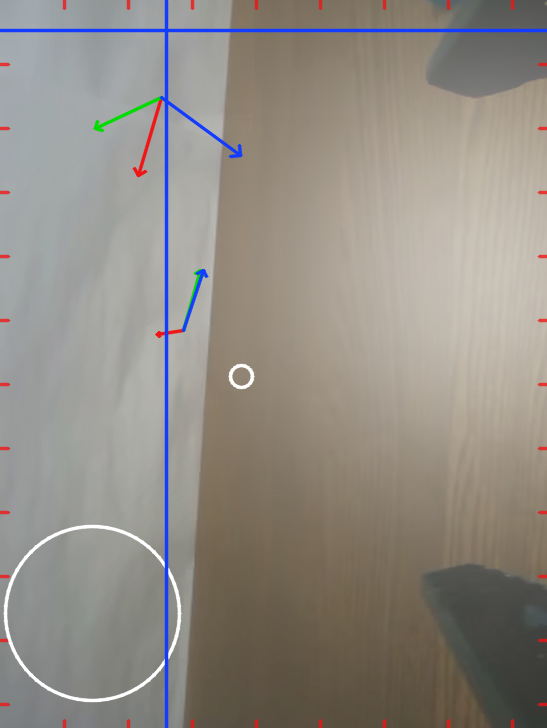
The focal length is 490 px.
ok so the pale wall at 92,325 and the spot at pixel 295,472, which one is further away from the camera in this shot the pale wall at 92,325
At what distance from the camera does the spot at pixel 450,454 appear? ~305 millimetres
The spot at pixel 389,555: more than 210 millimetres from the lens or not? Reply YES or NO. YES
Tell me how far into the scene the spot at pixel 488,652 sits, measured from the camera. ~78 millimetres
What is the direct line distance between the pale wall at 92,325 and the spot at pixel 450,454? ~423 millimetres
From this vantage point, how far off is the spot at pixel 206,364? ~639 millimetres
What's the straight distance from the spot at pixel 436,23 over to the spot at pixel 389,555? ~368 millimetres
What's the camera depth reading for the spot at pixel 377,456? ~360 millimetres
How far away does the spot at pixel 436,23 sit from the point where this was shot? ~321 millimetres
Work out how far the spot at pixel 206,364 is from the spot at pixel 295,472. ~237 millimetres
